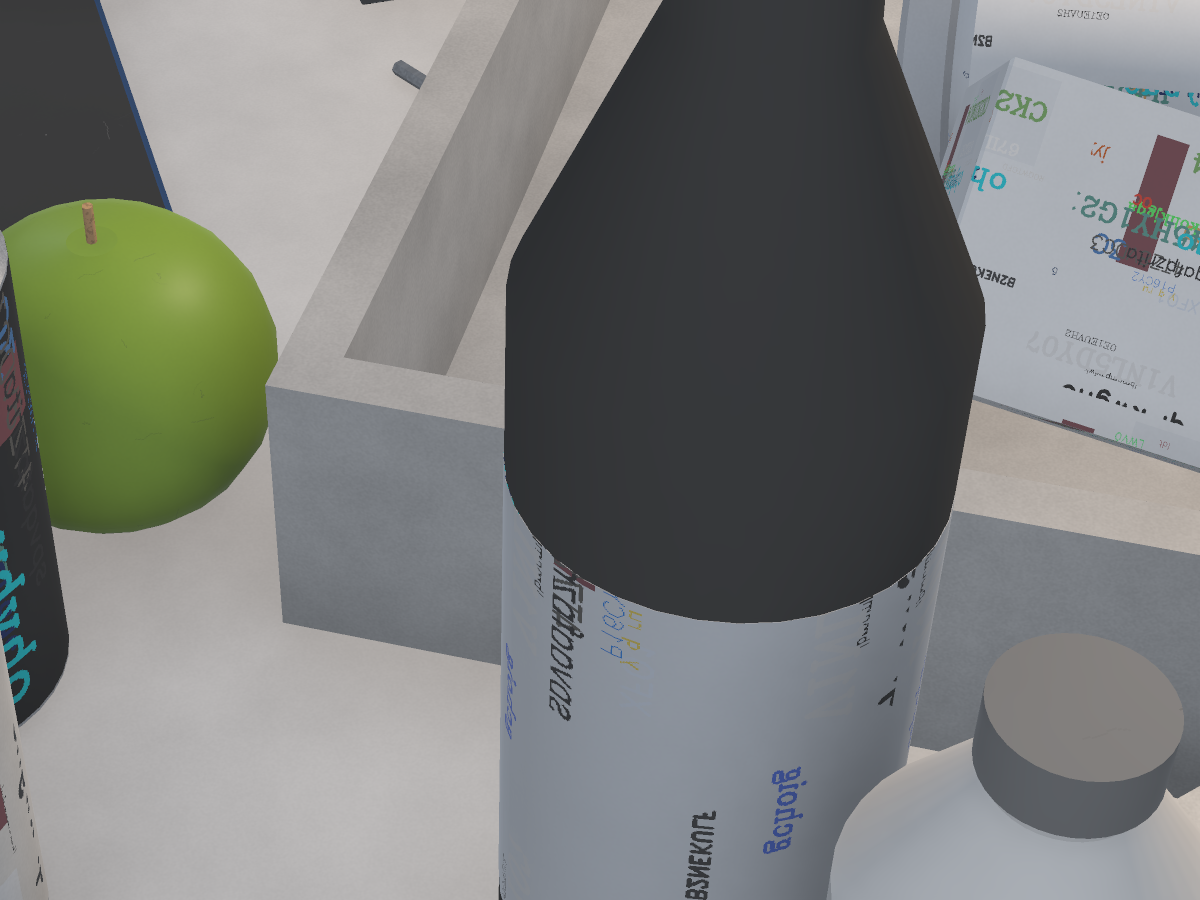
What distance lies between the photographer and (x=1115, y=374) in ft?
1.803

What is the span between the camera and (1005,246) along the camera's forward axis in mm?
548

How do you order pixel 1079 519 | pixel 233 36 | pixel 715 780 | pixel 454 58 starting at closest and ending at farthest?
pixel 715 780
pixel 1079 519
pixel 454 58
pixel 233 36

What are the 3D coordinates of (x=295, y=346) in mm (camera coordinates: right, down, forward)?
(-68, -23, 545)

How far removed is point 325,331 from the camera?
54.9 centimetres

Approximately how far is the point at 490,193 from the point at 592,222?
308 mm

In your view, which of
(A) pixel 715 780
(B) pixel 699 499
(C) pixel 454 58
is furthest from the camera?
(C) pixel 454 58

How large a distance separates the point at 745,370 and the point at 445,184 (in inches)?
10.60

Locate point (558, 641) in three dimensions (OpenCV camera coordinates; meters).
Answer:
(-0.007, 0.032, 0.402)

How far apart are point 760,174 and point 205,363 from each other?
9.80 inches

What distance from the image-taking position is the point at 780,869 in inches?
16.76

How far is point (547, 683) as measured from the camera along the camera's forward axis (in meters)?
0.412

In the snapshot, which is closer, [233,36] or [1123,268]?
[1123,268]

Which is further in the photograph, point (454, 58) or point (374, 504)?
point (454, 58)

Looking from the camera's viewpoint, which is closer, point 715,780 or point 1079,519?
point 715,780

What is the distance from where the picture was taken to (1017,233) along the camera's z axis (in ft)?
1.798

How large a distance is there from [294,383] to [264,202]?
186 millimetres

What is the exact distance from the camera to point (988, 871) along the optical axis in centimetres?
37.2

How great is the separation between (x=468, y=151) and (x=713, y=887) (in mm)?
260

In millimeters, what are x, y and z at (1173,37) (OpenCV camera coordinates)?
(146, -105, 622)

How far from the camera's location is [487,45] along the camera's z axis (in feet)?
2.098

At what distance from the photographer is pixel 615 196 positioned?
0.356 metres

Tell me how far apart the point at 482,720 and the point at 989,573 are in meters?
0.124
